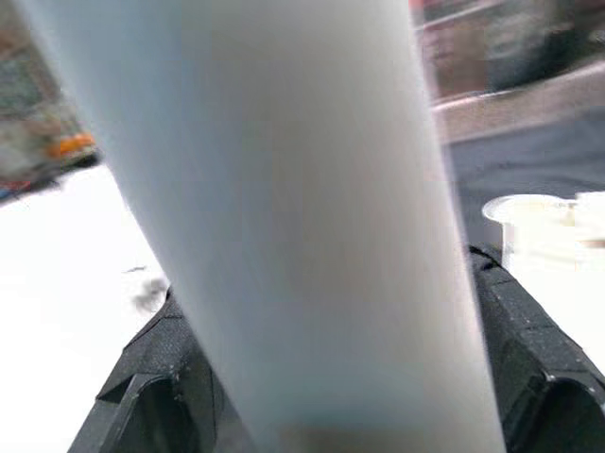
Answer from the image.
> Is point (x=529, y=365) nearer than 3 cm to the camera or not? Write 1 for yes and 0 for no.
0
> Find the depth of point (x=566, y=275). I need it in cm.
Around 27.5 cm.
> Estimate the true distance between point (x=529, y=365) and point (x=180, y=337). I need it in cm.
I get 5.9 cm.
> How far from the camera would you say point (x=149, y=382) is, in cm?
Approximately 6.1 cm.
